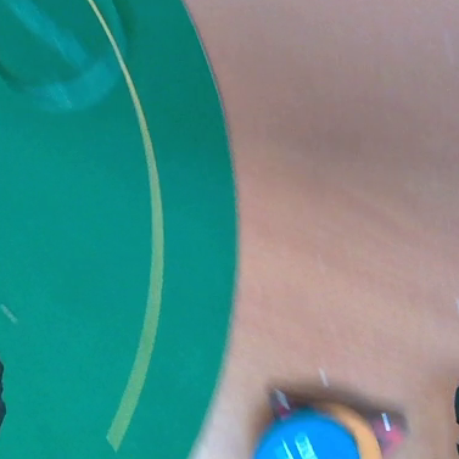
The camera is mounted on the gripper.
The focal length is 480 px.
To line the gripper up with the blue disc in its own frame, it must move 4.8 inches down.
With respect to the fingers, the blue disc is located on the right.
